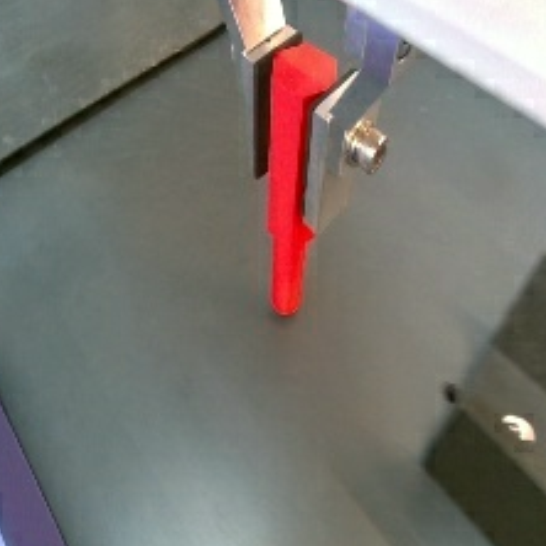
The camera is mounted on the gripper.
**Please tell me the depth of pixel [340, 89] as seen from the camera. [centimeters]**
12.3 cm.

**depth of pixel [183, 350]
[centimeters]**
19.2 cm.

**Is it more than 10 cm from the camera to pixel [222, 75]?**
Yes.

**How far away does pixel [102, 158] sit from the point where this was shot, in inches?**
10.2 in.

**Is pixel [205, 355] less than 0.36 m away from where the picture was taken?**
Yes.

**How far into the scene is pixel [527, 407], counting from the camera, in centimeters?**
17.1 cm.

